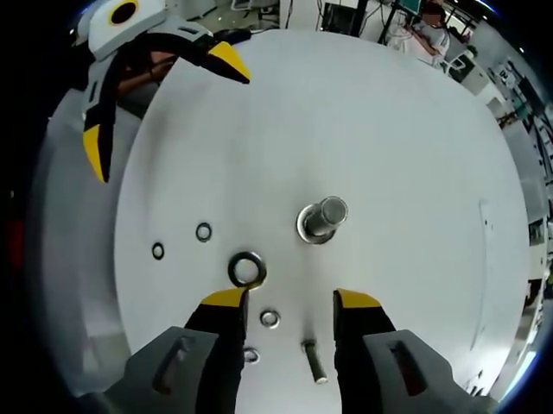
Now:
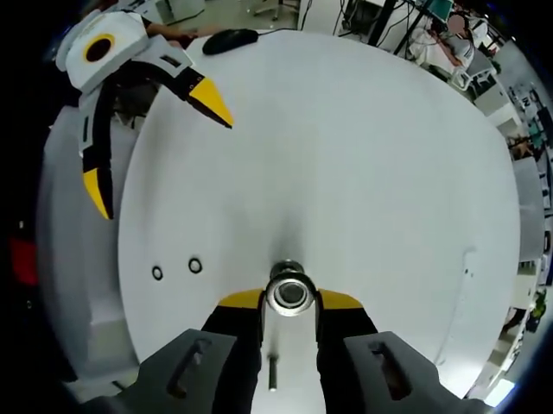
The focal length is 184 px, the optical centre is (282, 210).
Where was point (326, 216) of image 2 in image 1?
[341, 164]
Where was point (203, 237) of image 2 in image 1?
[213, 198]
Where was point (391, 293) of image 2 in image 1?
[423, 244]
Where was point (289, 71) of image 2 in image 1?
[284, 57]
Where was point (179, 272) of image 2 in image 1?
[184, 244]
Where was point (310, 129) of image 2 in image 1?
[312, 96]
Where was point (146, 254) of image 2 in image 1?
[146, 232]
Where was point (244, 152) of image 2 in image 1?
[252, 117]
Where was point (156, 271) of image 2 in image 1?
[157, 248]
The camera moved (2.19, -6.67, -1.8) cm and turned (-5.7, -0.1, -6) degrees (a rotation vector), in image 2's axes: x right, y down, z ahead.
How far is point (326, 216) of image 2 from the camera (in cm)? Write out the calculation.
Match in image 1: (341, 164)
Lens distortion: small
With the camera's turn undone = (341, 164) rotated by (5.7, 0.1, 6) degrees = (349, 151)
Disparity in y = 151 - 216 = -65 px
Pixels from centre = 151 - 210 = -59 px
Depth = (focal length * move down - pixels from centre * move ahead) / disparity = (184 * (-6.67) - (-59) * (-1.8)) / (-65) = (-1227.28 - 106.2) / (-65) = -1333.48 / (-65) = 20.5 cm
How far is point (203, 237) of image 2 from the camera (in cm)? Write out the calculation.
Match in image 1: (213, 198)
Lens distortion: too large to triangulate
Depth ~ 19.1 cm
